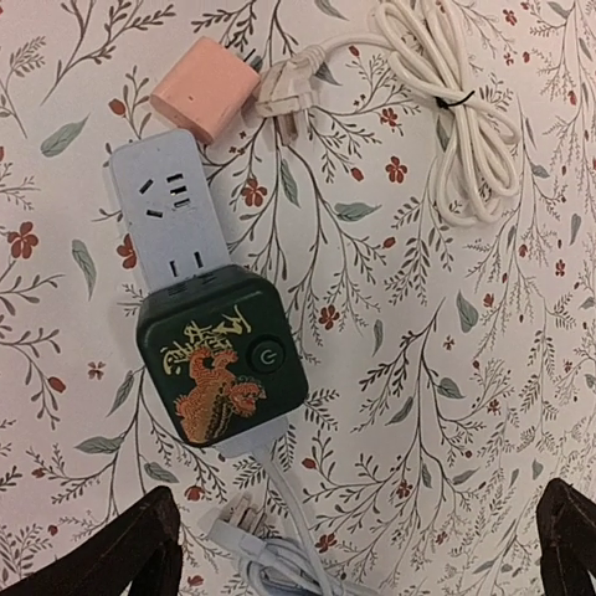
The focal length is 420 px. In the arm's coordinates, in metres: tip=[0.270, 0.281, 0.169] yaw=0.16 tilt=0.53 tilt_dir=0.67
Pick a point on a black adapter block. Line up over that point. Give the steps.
Black adapter block: pixel (215, 340)
Spot straight below the gripper: (268, 401)
Gap right in the picture ≈ -0.018 m
Gap up in the picture ≈ 0.027 m
Picture right, in the arm's axes = (cos(yaw), sin(yaw)) = (cos(0.16), sin(0.16)) = (0.987, 0.159)
Picture up, in the arm's axes = (-sin(yaw), cos(yaw)) = (-0.159, 0.987)
Move = gap right × picture right + gap up × picture up = -0.018 × (0.987, 0.159) + 0.027 × (-0.159, 0.987) = (-0.022, 0.024) m
Target = tip + move = (0.270, 0.281) + (-0.022, 0.024) = (0.248, 0.305) m
Distance to move = √((-0.022)² + 0.024²) = 0.033 m
Lined up already (within 0.02 m)? 0.033 ≥ 0.02, so no
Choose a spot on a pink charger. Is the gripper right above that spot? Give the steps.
Pink charger: pixel (204, 92)
Spot straight below the gripper: (268, 401)
Gap right in the picture ≈ -0.011 m
Gap up in the picture ≈ 0.134 m
Picture right, in the arm's axes = (cos(yaw), sin(yaw)) = (cos(0.16), sin(0.16)) = (0.987, 0.159)
Picture up, in the arm's axes = (-sin(yaw), cos(yaw)) = (-0.159, 0.987)
Move = gap right × picture right + gap up × picture up = -0.011 × (0.987, 0.159) + 0.134 × (-0.159, 0.987) = (-0.032, 0.131) m
Target = tip + move = (0.270, 0.281) + (-0.032, 0.131) = (0.238, 0.412) m
Distance to move = √((-0.032)² + 0.131²) = 0.135 m
Lined up (within 0.02 m)? 0.135 ≥ 0.02, so no
